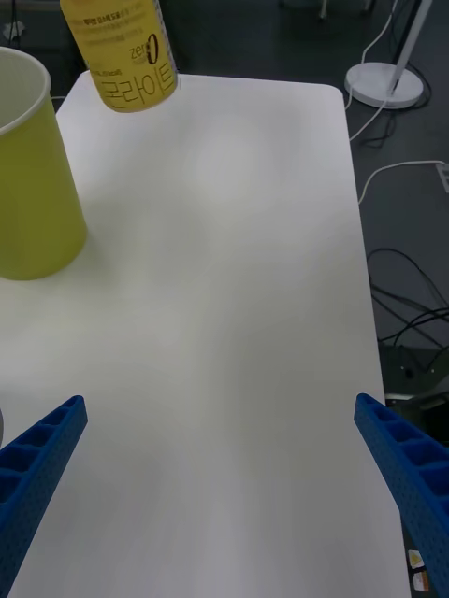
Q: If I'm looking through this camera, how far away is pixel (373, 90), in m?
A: 2.223 m
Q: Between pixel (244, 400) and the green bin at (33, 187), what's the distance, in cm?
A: 34.7 cm
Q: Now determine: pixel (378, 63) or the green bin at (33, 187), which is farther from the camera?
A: pixel (378, 63)
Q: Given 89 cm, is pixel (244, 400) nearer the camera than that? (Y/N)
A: Y
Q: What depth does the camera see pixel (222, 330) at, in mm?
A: 487 mm
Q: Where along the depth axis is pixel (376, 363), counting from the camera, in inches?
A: 18.0 in
